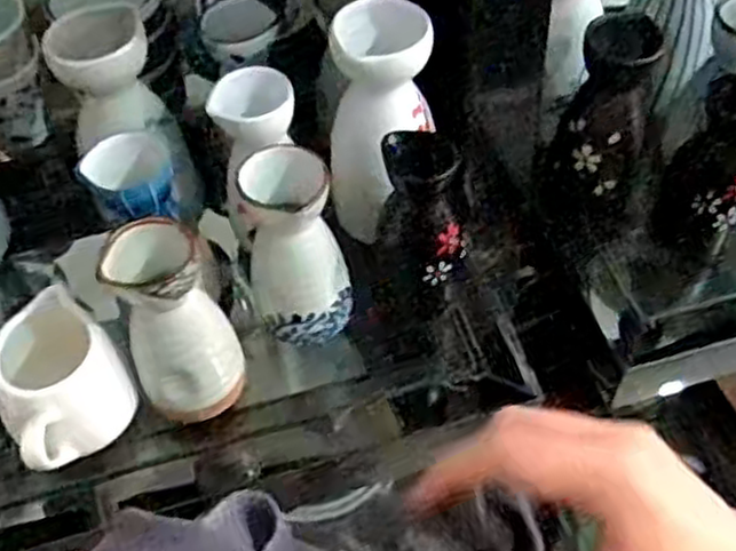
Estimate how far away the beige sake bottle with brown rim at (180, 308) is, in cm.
47.7
